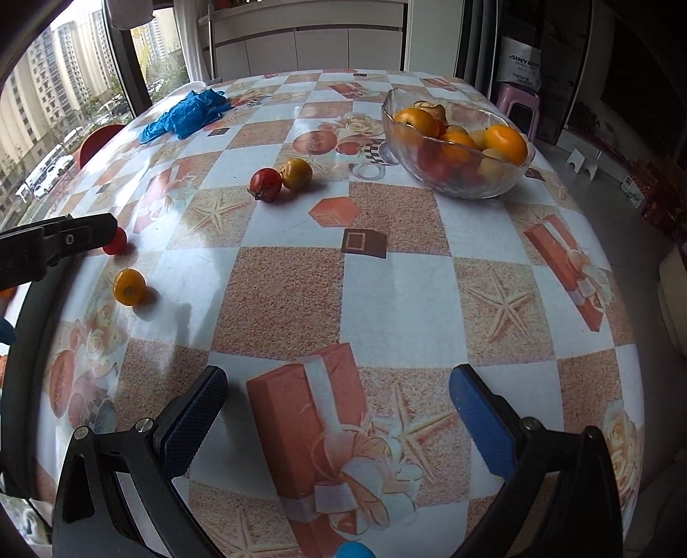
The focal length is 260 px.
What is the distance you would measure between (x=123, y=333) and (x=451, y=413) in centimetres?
19.0

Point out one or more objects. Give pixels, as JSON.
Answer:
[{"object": "glass bowl", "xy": [455, 180]}]

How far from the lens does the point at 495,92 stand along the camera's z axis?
950 millimetres

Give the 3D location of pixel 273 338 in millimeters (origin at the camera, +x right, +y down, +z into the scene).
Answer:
(-31, 22, 124)

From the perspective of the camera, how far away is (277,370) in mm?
116

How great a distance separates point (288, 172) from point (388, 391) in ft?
0.485

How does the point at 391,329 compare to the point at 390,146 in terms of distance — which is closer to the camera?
the point at 391,329

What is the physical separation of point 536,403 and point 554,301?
7.0 cm

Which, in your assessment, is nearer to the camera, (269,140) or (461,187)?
(461,187)

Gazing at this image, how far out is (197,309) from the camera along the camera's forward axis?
0.132m

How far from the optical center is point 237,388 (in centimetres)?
11.1

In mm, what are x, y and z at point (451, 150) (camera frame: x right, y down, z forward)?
(68, -85, 129)

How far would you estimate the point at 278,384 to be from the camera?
0.369ft

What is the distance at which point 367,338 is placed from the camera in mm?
123

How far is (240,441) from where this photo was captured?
9.8 cm

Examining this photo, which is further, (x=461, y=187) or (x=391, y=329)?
(x=461, y=187)

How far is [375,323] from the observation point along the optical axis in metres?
0.127

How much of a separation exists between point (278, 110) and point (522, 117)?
1628 mm
